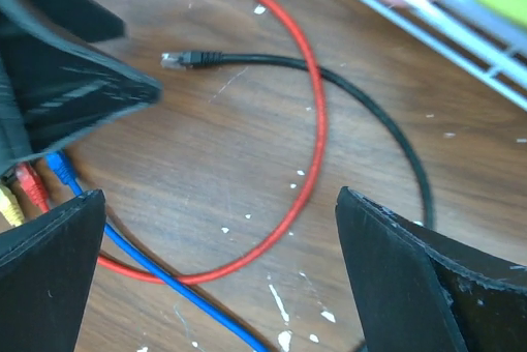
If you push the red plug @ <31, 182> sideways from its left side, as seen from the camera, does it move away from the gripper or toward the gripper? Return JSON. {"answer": "toward the gripper"}
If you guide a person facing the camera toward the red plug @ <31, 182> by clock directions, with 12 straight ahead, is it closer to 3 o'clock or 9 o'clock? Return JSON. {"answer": "3 o'clock"}
